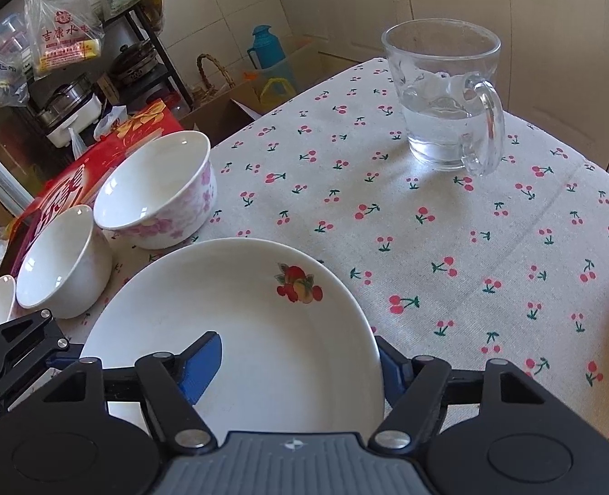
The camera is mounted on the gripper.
The estimated distance from the point at (537,125) to the red box @ (92,178) is 113cm.
The direct distance between the point at (418,403) and the point at (399,421) works out to 1cm.
The range from the camera to the red box @ (92,178) is 47cm.
In this photo, of the point at (454,282) and the point at (537,125), the one closer to the camera is the point at (454,282).
Looking at the point at (418,403) and the point at (422,212), what sits nearer the lens is the point at (418,403).
The point at (294,83) appears at a camera distance of 147cm.
